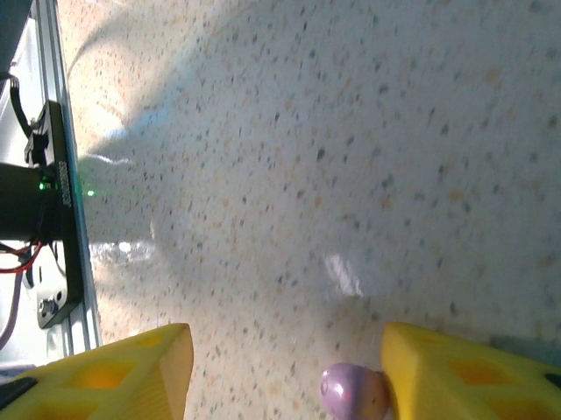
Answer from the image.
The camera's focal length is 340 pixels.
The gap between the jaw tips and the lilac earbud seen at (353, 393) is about 23 mm.
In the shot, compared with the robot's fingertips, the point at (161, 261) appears higher.
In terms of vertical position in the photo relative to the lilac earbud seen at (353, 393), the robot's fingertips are further up.
